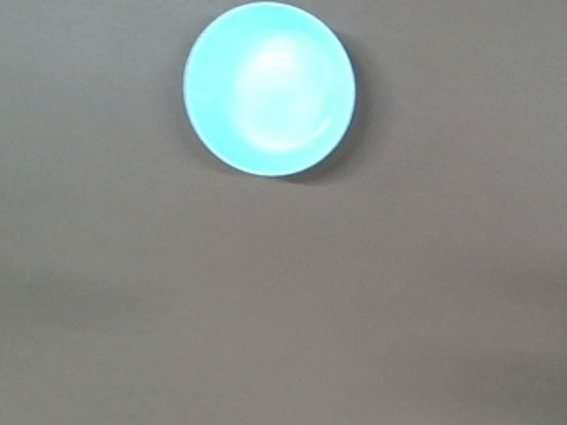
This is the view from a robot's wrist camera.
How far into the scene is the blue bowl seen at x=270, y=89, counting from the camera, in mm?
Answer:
501mm
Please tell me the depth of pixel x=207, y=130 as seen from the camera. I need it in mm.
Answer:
488mm
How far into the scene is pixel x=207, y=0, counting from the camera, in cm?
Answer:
50.4cm
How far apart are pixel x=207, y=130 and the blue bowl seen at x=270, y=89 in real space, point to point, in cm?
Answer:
5.8cm
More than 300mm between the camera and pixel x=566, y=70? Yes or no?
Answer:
yes
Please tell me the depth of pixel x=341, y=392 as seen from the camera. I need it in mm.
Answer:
532mm
